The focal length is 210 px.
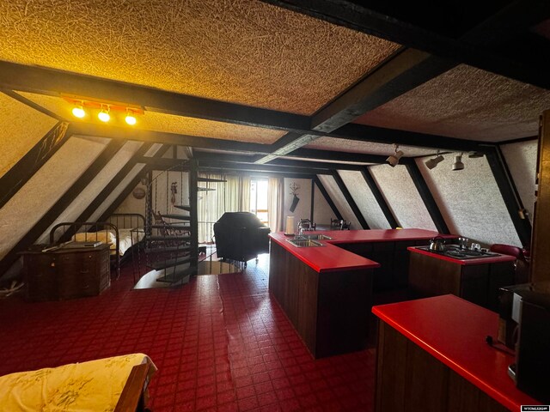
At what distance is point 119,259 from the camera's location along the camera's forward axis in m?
3.95

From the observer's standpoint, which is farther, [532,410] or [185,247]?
[185,247]

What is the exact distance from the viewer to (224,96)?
1.59 m

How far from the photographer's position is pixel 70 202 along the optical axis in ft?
9.86

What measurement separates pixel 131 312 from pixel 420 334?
10.1 ft

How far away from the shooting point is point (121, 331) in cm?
228

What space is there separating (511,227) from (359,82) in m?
3.63

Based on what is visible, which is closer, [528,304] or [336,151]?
[528,304]

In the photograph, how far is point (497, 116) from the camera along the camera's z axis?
6.16 feet

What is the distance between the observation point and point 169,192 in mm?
5926

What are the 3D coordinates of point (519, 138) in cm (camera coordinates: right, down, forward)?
(282, -78, 247)

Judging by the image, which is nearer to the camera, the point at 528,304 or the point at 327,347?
the point at 528,304

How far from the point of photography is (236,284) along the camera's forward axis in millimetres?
3617

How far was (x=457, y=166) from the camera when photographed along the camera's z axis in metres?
2.73

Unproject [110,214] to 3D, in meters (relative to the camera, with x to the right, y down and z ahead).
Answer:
(-4.01, 0.20, 5.21)

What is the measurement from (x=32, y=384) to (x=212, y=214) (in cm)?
573

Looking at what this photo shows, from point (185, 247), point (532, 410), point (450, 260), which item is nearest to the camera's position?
point (532, 410)

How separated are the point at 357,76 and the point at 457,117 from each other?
53.4 inches

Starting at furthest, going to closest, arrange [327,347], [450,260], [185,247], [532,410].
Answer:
[185,247]
[450,260]
[327,347]
[532,410]

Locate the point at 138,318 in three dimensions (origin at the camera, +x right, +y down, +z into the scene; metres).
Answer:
(-1.61, 1.34, 2.53)

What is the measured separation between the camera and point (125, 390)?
95 centimetres

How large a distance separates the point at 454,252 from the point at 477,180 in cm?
120

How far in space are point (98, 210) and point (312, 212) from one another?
19.4ft
